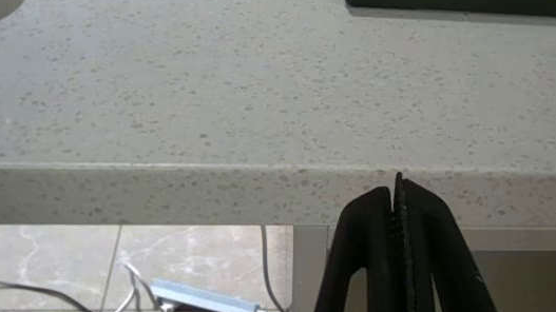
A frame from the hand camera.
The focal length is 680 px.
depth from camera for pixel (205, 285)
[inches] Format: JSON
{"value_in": 53.5}

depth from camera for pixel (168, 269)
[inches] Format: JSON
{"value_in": 54.7}

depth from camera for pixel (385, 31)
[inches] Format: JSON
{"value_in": 16.0}

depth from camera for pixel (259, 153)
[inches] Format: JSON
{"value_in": 12.6}

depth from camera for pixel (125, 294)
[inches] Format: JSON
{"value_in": 53.1}

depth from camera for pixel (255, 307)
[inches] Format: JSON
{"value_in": 51.7}

